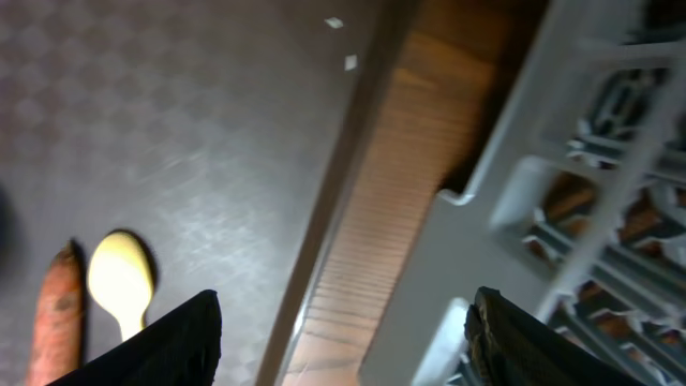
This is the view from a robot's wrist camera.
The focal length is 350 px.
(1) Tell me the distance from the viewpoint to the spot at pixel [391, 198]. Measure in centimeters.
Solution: ~20.7 cm.
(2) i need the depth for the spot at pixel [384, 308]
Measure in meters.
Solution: ~0.230 m.
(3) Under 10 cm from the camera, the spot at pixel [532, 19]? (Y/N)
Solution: N.
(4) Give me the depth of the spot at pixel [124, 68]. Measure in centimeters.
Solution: ~17.2 cm.
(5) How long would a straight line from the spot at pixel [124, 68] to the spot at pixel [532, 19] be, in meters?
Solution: ~0.211 m.
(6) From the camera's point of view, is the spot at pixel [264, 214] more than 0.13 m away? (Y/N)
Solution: Y.
